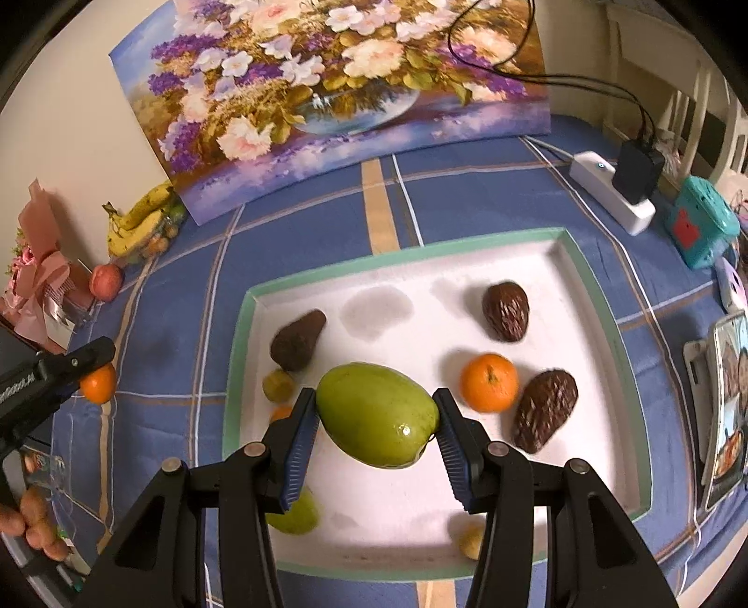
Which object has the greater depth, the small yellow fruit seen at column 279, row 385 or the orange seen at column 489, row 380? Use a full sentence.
Given the small yellow fruit seen at column 279, row 385 and the orange seen at column 489, row 380, the farther one from the lens is the small yellow fruit.
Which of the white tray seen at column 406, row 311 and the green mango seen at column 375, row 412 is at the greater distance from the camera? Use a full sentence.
Of the white tray seen at column 406, row 311 and the green mango seen at column 375, row 412, the one with the larger depth is the white tray.
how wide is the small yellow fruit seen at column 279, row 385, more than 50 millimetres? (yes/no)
No
